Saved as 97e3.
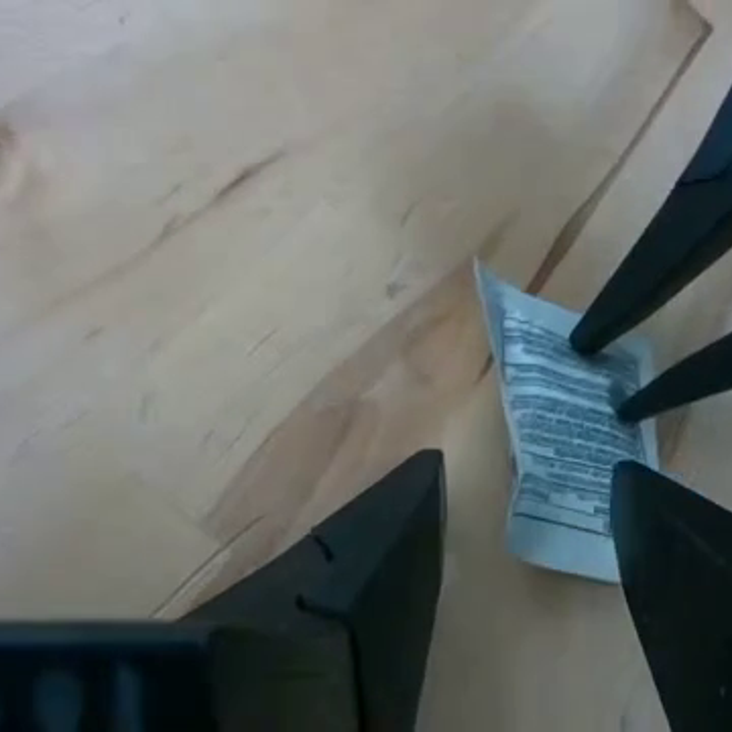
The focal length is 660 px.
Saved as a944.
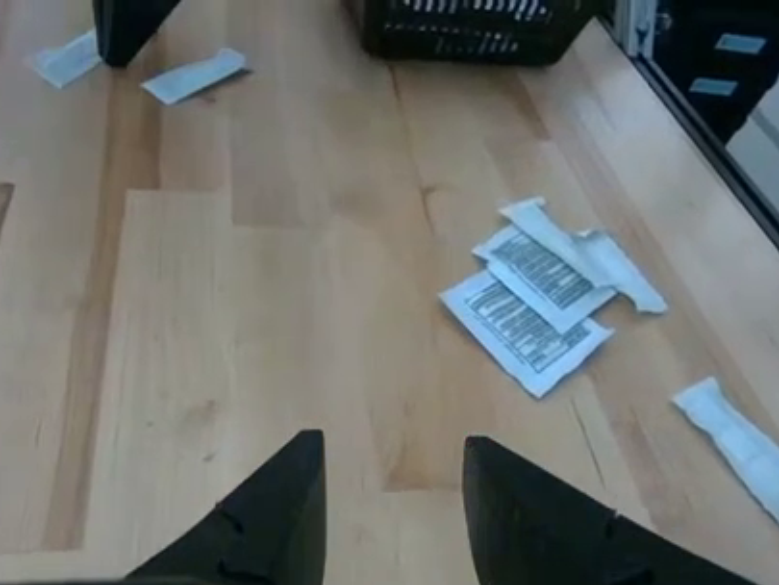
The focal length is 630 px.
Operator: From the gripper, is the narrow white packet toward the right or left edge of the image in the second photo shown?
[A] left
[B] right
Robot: B
